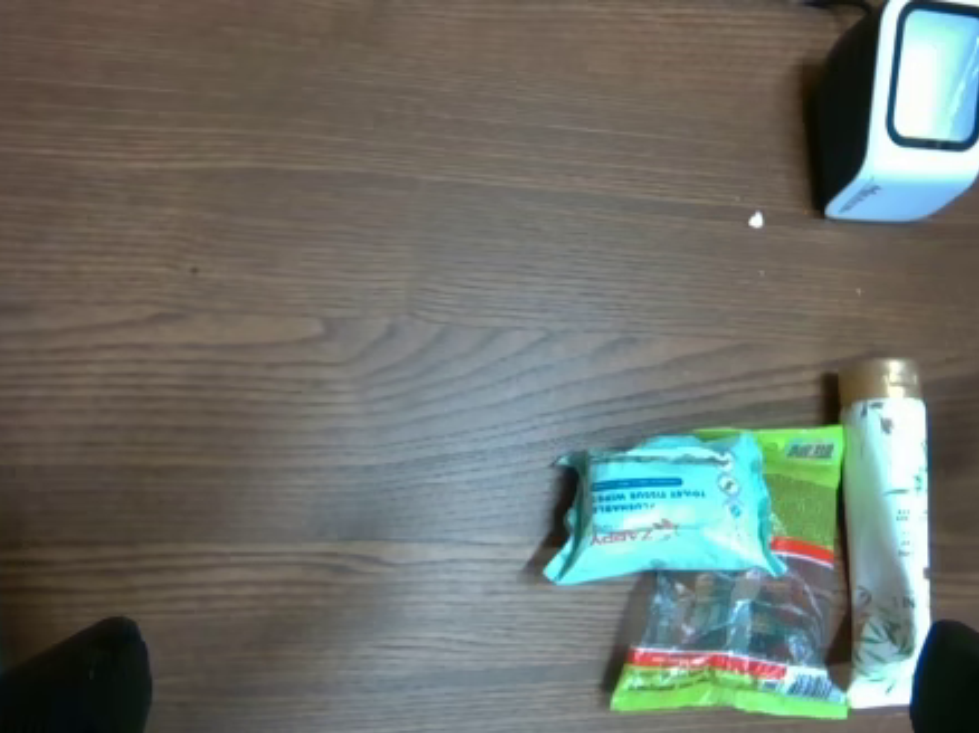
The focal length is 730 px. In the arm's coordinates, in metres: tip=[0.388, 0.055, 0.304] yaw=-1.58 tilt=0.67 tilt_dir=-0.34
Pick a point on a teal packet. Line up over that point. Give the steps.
Teal packet: pixel (667, 512)
Spot straight below the gripper: (370, 561)
Offset right in the picture ≈ 0.148 m
Offset up in the picture ≈ 0.028 m
Picture right, in the arm's axes = (cos(yaw), sin(yaw)) = (cos(-1.58), sin(-1.58)) = (-0.009, -1.000)
Picture up, in the arm's axes = (-sin(yaw), cos(yaw)) = (1.000, -0.009)
Move = offset right * picture right + offset up * picture up = 0.148 * (-0.009, -1.000) + 0.028 * (1.000, -0.009) = (0.027, -0.148) m
New position = tip + move = (0.388, 0.055) + (0.027, -0.148) = (0.415, -0.093) m
Length of the move = sqrt(0.027^2 + (-0.148)^2) = 0.150 m
Lined up before moving (within 0.02 m)? 0.150 >= 0.02, so no
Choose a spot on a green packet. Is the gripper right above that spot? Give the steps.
Green packet: pixel (743, 626)
Spot straight below the gripper: (370, 561)
Offset right in the picture ≈ 0.206 m
Offset up in the picture ≈ -0.034 m
Picture right, in the arm's axes = (cos(yaw), sin(yaw)) = (cos(-1.58), sin(-1.58)) = (-0.009, -1.000)
Picture up, in the arm's axes = (-sin(yaw), cos(yaw)) = (1.000, -0.009)
Move = offset right * picture right + offset up * picture up = 0.206 * (-0.009, -1.000) + (-0.034) * (1.000, -0.009) = (-0.036, -0.206) m
New position = tip + move = (0.388, 0.055) + (-0.036, -0.206) = (0.352, -0.151) m
Length of the move = sqrt((-0.036)^2 + (-0.206)^2) = 0.209 m
Lined up (within 0.02 m)? 0.209 >= 0.02, so no
